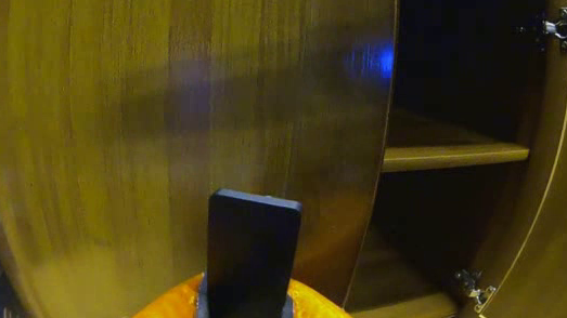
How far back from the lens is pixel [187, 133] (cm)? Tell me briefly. In camera coordinates, pixel [187, 133] has a depth of 16.8 centimeters.
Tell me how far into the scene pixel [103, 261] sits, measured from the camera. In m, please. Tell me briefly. Along the camera's viewing axis, pixel [103, 261] is 0.208 meters out.
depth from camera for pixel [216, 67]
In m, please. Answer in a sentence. From where the picture was taken, pixel [216, 67] is about 0.155 meters away.
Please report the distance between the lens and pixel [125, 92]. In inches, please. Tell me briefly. The distance from the camera to pixel [125, 92] is 6.4 inches.
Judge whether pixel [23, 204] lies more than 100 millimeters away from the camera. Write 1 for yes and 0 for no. 1
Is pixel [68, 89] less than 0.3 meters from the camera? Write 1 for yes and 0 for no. 1
